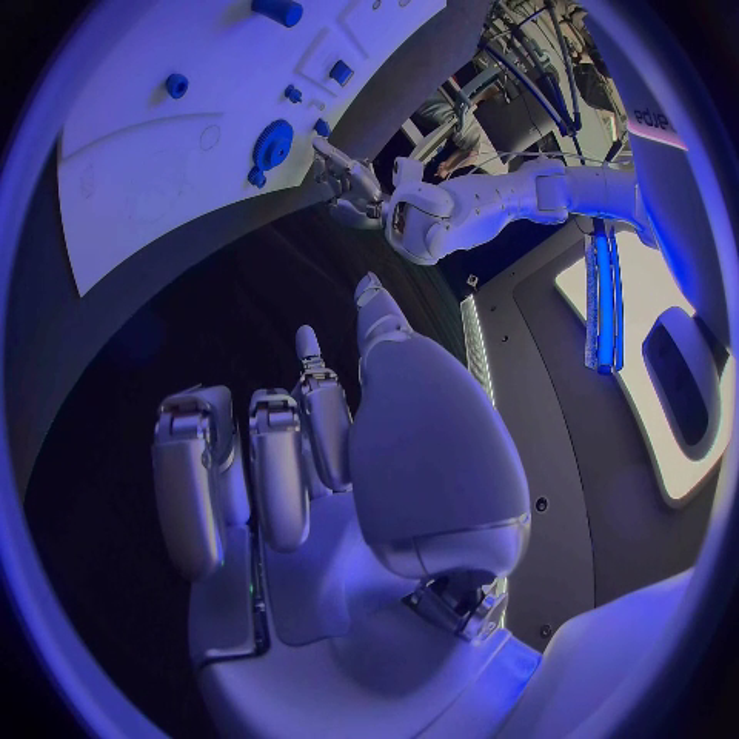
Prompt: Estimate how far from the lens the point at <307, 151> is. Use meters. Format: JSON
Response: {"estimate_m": 0.279}

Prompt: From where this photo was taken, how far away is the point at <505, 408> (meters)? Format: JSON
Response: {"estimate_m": 1.519}

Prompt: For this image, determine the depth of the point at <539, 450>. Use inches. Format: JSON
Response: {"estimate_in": 44.9}

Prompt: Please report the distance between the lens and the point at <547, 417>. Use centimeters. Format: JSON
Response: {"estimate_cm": 119.7}

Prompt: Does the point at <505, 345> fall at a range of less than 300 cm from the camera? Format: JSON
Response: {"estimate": true}

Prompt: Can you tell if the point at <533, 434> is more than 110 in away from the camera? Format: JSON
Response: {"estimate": false}

